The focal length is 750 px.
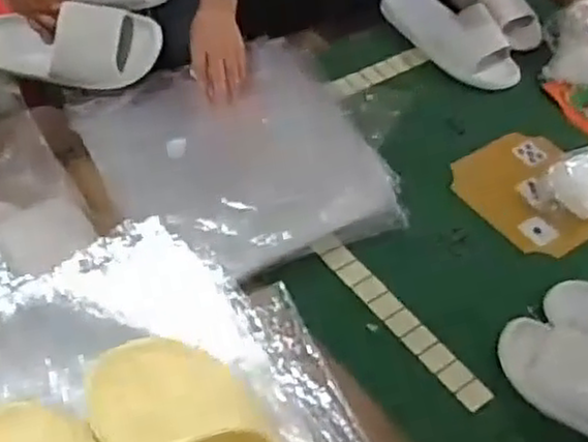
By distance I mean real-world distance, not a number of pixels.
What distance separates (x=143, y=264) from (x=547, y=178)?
0.747 metres

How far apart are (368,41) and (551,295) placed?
568 millimetres

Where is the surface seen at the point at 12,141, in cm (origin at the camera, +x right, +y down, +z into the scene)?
(-41.0, -11.6, 111.0)

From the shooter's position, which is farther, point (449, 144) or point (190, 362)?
point (449, 144)

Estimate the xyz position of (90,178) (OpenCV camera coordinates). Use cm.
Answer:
(-30.1, -6.3, 112.4)

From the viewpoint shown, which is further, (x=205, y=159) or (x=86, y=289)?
(x=205, y=159)

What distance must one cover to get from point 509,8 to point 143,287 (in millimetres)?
1094

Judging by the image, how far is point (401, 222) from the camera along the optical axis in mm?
1078

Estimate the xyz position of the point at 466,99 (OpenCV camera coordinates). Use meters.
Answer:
(0.305, -0.213, 1.323)

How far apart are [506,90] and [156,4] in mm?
643

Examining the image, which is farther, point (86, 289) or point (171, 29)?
point (171, 29)

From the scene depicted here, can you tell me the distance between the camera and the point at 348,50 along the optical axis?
1297 millimetres

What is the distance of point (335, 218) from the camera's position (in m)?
1.017

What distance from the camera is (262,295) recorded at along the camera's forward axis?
63.3 centimetres

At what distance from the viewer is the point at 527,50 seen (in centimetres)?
143.4

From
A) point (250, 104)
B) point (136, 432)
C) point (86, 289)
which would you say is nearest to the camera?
point (136, 432)

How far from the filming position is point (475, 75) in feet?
4.369

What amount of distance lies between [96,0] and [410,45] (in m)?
0.571

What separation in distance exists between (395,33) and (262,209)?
55.3 cm

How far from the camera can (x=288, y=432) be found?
56.9 centimetres

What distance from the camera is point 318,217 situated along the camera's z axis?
100.7 cm

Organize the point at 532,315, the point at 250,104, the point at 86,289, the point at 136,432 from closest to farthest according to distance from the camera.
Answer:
the point at 136,432 < the point at 86,289 < the point at 532,315 < the point at 250,104

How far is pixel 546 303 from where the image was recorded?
101.0 cm
